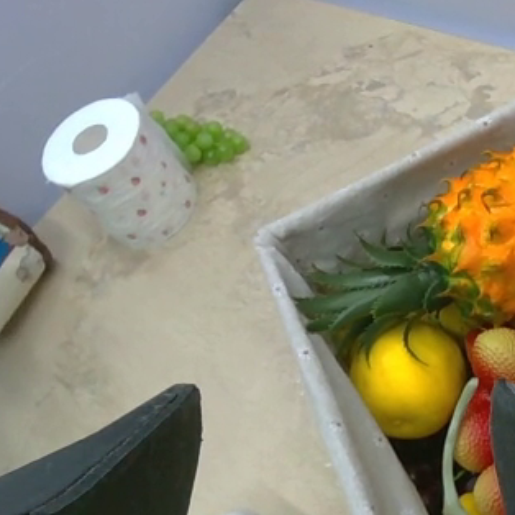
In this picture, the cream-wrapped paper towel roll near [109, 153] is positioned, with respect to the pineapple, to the left.
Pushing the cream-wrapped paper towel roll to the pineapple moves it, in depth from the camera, closer
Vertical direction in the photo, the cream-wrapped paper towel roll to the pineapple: down.
